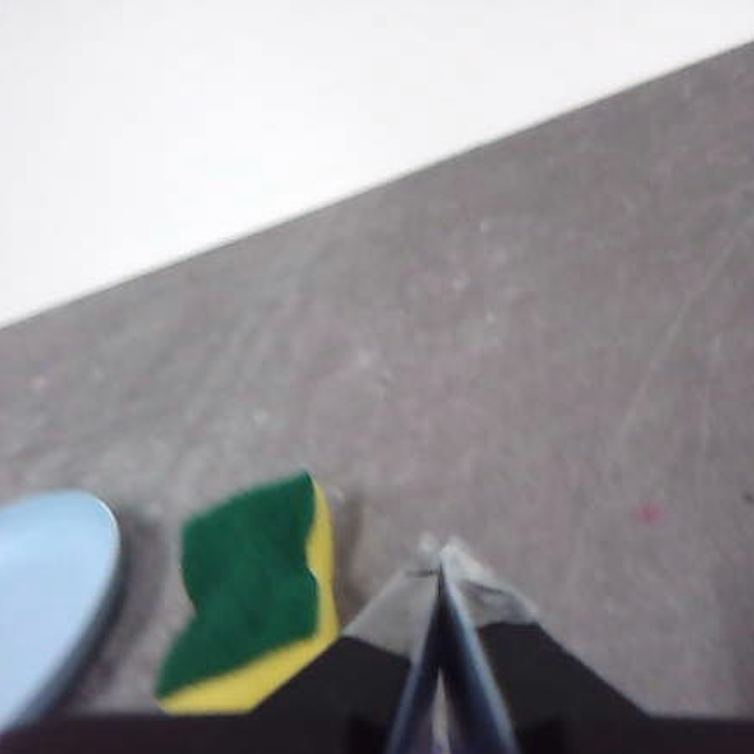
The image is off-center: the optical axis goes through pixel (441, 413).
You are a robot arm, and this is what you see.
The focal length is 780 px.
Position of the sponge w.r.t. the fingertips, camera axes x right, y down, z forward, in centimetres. (-7.6, 4.6, 17.7)
